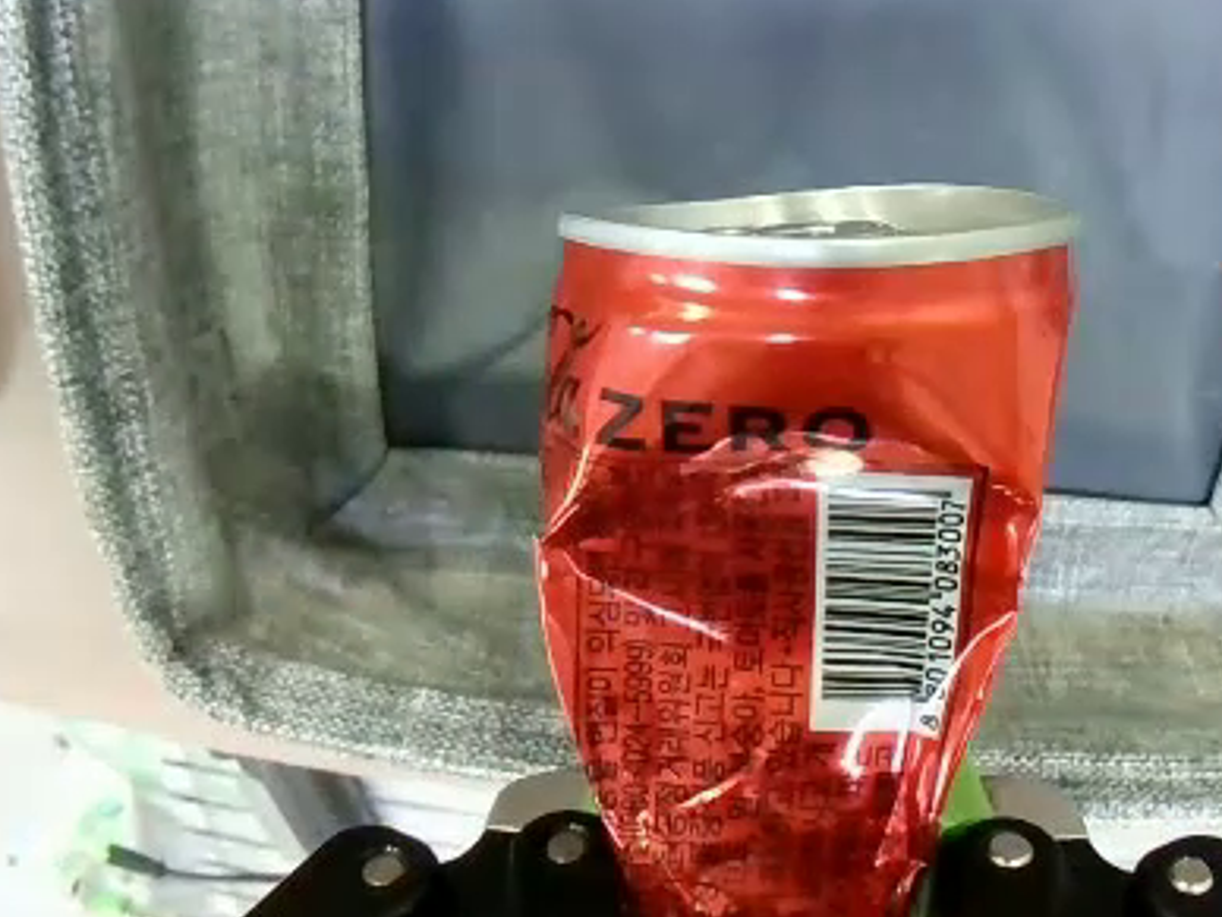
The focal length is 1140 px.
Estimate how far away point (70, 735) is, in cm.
53.5
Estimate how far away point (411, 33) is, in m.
0.218
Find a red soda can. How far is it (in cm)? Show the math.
Location: (807, 606)
Edge pixels: (542, 614), (999, 664)
Size in pixels = √((999 - 542)² + (664 - 614)²) = 460 px
True size ≈ 4.2 cm
Distance = focal length · true size / size in pixels = 1140 · 4.2 / 460 = 10.4 cm
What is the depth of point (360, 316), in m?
0.250
